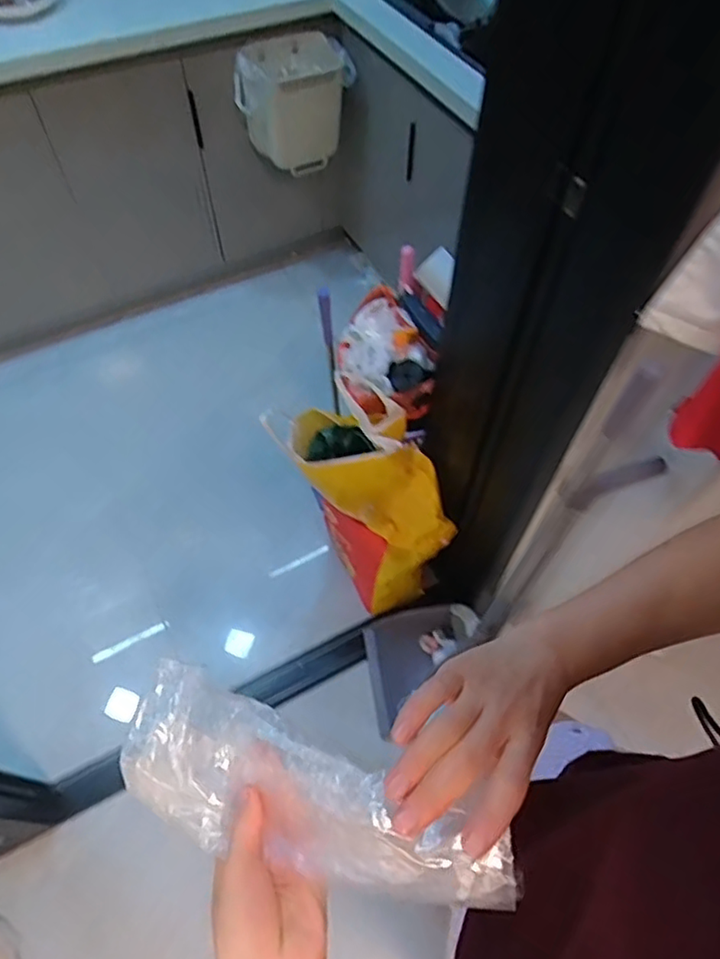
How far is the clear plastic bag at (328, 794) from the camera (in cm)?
37.1
